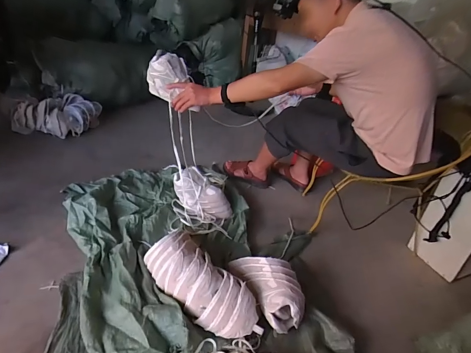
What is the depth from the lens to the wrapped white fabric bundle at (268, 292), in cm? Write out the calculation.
Edge pixels: (243, 257), (297, 328)
Real span parallel to the image plane: about 28.5 cm
Apparent span = sqrt((297 - 243)^2 + (328 - 257)^2) = 89 px
Focal length: about 310 px
Distance from the camera = focal length * real span / apparent span = 310 * 28.5 / 89 = 99.3 cm
